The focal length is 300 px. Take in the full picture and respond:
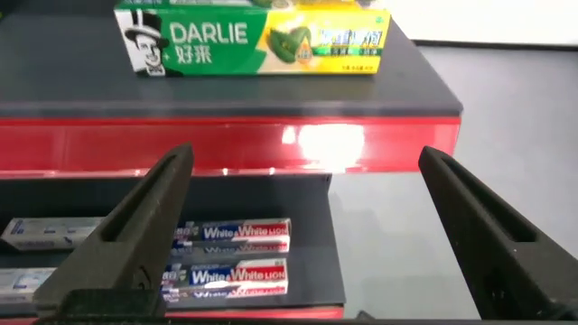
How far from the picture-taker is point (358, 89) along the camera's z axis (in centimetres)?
22.7

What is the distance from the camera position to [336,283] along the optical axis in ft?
1.76

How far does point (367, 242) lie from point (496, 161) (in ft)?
3.21

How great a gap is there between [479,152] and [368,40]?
5.572ft

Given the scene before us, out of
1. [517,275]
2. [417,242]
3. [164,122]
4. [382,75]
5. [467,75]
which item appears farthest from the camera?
[467,75]

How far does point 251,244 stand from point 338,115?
391mm

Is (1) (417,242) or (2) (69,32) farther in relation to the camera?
(1) (417,242)

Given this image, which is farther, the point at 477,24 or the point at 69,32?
the point at 477,24

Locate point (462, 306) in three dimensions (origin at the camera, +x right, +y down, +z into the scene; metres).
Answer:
(0.592, 0.492, 1.007)

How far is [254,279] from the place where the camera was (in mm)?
489

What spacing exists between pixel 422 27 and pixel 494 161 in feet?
4.11

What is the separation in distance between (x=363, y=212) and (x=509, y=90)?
150.5 centimetres

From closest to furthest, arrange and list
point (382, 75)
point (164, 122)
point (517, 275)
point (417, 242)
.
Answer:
point (517, 275) < point (164, 122) < point (382, 75) < point (417, 242)

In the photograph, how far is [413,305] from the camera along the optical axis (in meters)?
1.01

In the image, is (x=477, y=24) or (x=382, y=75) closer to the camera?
(x=382, y=75)

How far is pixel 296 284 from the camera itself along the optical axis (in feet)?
1.73

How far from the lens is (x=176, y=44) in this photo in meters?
0.21

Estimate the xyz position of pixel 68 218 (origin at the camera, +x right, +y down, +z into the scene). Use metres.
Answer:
(-0.395, 0.100, 0.526)

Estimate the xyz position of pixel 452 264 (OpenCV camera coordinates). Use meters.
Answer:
(0.601, 0.379, 1.091)

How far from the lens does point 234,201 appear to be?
24.49 inches

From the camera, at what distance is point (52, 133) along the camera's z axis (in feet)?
0.64

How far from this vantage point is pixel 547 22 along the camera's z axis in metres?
2.25

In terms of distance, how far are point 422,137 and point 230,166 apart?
0.14 meters
